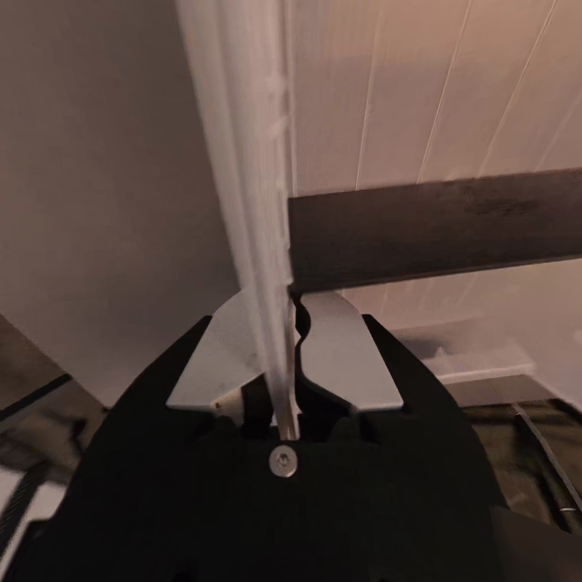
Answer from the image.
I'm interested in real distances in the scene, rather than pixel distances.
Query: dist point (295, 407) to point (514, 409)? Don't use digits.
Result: fifty-two centimetres
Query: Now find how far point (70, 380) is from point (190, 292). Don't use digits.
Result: one hundred twenty-five centimetres
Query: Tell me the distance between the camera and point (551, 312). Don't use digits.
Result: twenty-three centimetres
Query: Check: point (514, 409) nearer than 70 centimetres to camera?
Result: yes
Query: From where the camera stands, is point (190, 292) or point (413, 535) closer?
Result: point (413, 535)
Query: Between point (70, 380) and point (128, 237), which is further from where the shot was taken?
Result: point (70, 380)
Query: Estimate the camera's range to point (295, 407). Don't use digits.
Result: ten centimetres
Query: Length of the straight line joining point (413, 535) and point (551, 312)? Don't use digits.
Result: thirty centimetres
